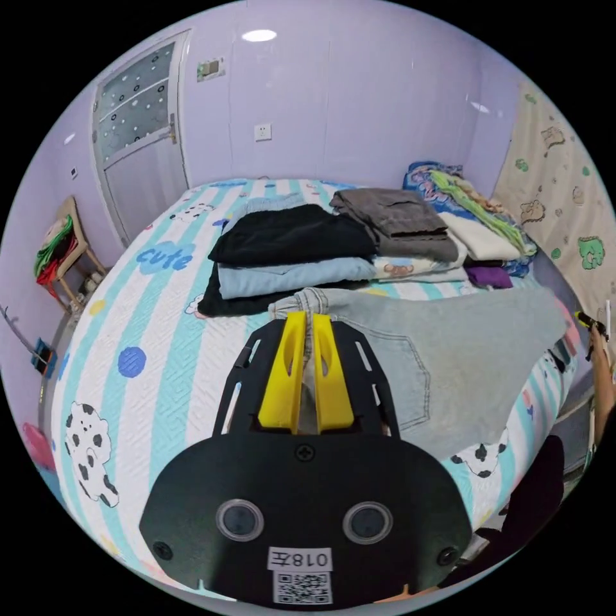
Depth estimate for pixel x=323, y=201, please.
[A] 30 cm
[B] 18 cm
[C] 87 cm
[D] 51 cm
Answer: [C] 87 cm
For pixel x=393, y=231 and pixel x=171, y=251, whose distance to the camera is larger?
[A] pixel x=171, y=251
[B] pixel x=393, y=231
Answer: [A] pixel x=171, y=251
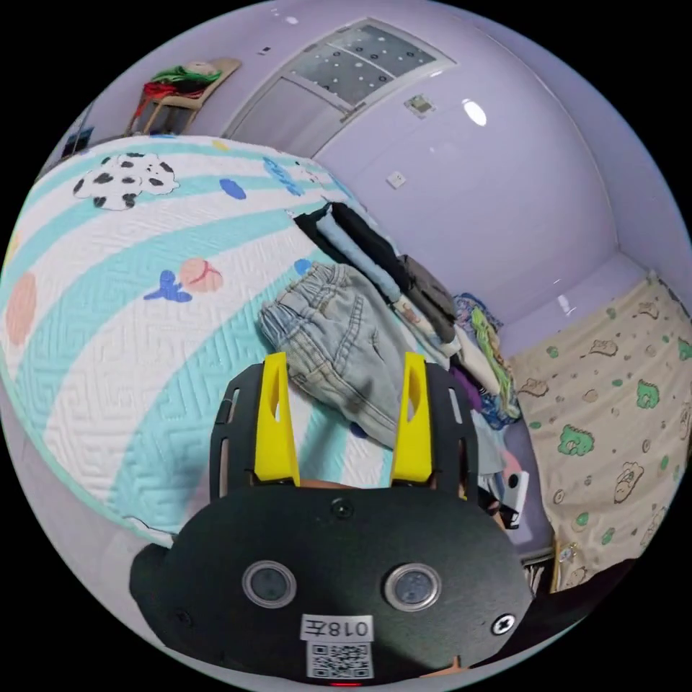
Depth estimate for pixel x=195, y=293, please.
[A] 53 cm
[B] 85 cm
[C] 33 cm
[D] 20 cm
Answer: [D] 20 cm
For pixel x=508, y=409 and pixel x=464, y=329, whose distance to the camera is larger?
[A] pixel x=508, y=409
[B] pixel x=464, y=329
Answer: [B] pixel x=464, y=329
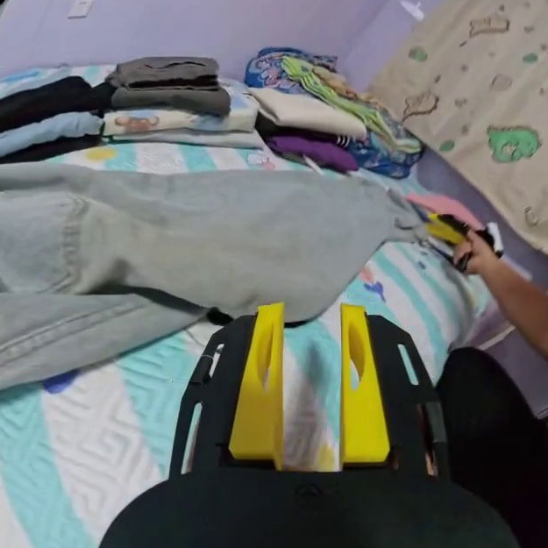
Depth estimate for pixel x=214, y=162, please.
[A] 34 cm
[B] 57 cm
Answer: [B] 57 cm
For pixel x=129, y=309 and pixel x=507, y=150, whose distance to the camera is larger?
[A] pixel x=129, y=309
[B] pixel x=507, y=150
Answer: [B] pixel x=507, y=150
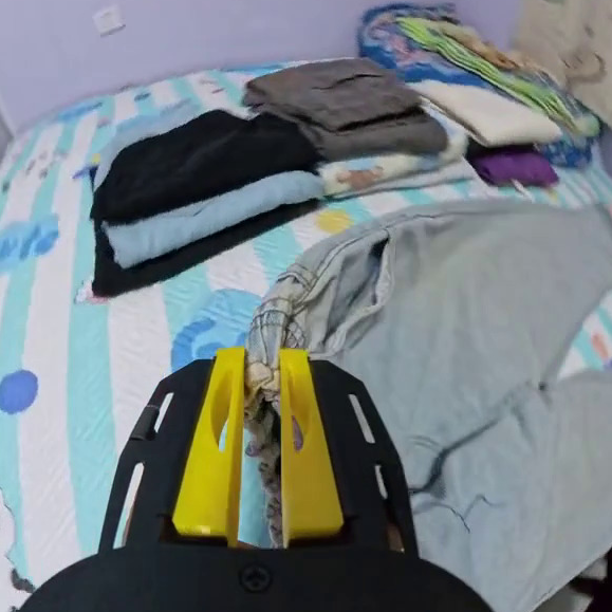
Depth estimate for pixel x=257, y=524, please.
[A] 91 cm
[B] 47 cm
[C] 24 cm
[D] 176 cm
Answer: [C] 24 cm
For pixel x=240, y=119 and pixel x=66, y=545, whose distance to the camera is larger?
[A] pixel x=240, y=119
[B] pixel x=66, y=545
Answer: [A] pixel x=240, y=119
